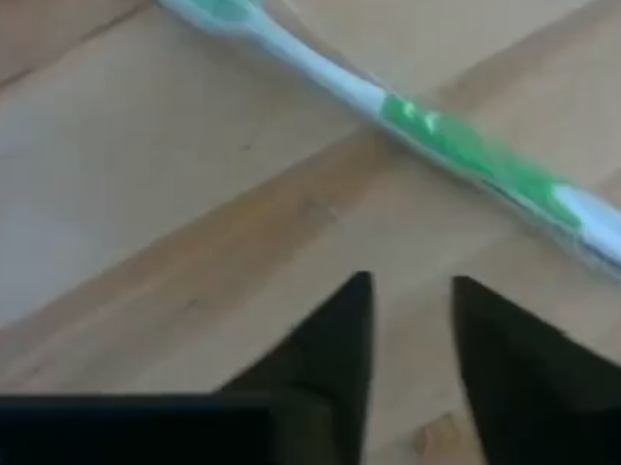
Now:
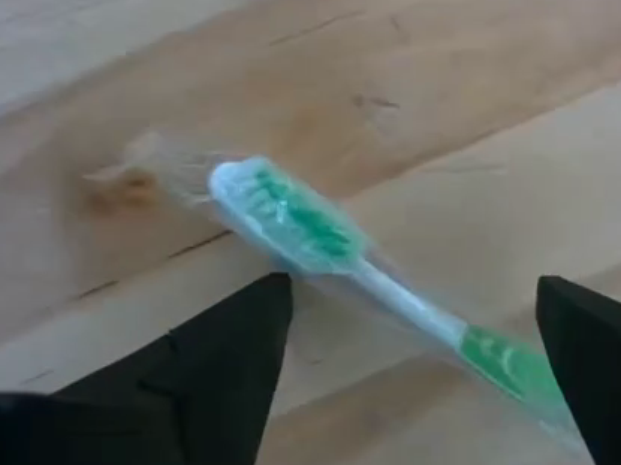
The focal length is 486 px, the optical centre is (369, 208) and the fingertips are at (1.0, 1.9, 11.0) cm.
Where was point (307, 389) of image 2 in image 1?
[236, 183]
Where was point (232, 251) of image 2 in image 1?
[156, 28]
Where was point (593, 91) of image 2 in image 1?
out of view
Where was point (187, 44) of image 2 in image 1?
out of view
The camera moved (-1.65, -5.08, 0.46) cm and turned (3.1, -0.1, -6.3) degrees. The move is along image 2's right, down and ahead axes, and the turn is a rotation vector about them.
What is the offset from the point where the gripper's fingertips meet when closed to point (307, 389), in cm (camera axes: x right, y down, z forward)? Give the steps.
In image 1: (236, 183)
Lens distortion: small
With the camera's turn undone = (236, 183) rotated by (-3.1, 0.1, 6.3) degrees = (239, 195)
Disparity in y = 195 - 389 = -194 px
Pixels from centre = 195 - 208 = -13 px
Depth = (focal length * move down - pixels from centre * move ahead) / disparity = (486 * (-5.08) - (-13) * 0.46) / (-194) = (-2468.88 - (-5.98)) / (-194) = -2462.9 / (-194) = 12.7 cm
Right of the camera = (x - centre x) * depth / focal length = (307 - 369) * 12.7 / 486 = -1.6 cm
Down from the camera = (y - centre y) * depth / focal length = (389 - 208) * 12.7 / 486 = 4.7 cm
Offset = (right, down, depth) - fingertips = (-1.6, 4.7, 12.7) - (1.0, 1.9, 11.0) = (-2.6, 2.8, 1.7) cm
Between the fingers? no
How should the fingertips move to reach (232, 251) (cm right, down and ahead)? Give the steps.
In image 1: (156, 28)
Lens distortion: small
With the camera's turn undone = (156, 28) rotated by (-3.1, 0.1, 6.3) degrees = (180, 36)
Disparity in y = 36 - 251 = -215 px
Pixels from centre = 36 - 208 = -172 px
Depth = (focal length * move down - pixels from centre * move ahead) / disparity = (486 * (-5.08) - (-172) * 0.46) / (-215) = (-2468.88 - (-79.12)) / (-215) = -2389.76 / (-215) = 11.1 cm
Right of the camera = (x - centre x) * depth / focal length = (232 - 369) * 11.1 / 486 = -3.1 cm
Down from the camera = (y - centre y) * depth / focal length = (251 - 208) * 11.1 / 486 = 1.0 cm
Offset = (right, down, depth) - fingertips = (-3.1, 1.0, 11.1) - (1.0, 1.9, 11.0) = (-4.1, -0.9, 0.1) cm
Between the fingers? maybe
